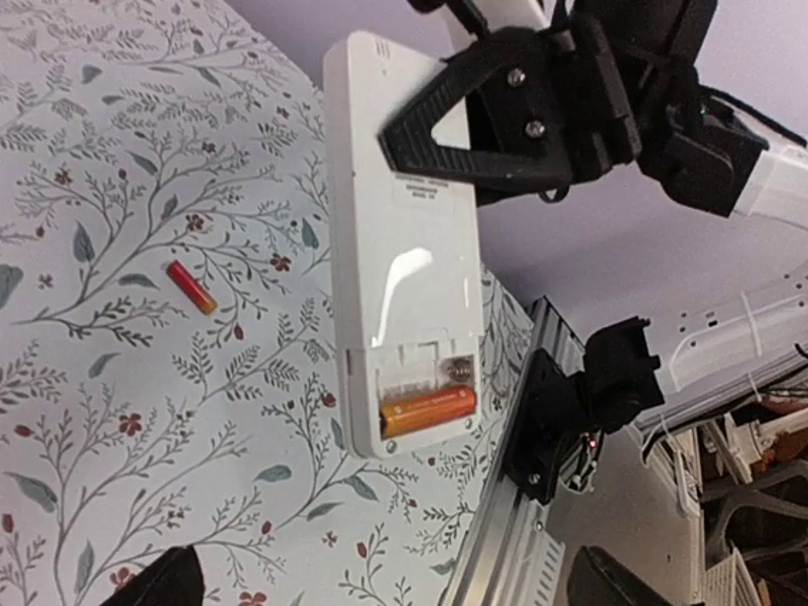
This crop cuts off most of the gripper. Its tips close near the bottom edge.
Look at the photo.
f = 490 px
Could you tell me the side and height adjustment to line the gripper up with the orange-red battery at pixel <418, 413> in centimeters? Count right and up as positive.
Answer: [1.0, 0.2]
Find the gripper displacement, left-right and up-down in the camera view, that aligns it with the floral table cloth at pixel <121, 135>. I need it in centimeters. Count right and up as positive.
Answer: [-21.0, 9.1]
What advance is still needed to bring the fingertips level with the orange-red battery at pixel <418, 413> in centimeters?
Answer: 6.1
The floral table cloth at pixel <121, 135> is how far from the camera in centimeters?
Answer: 32.6
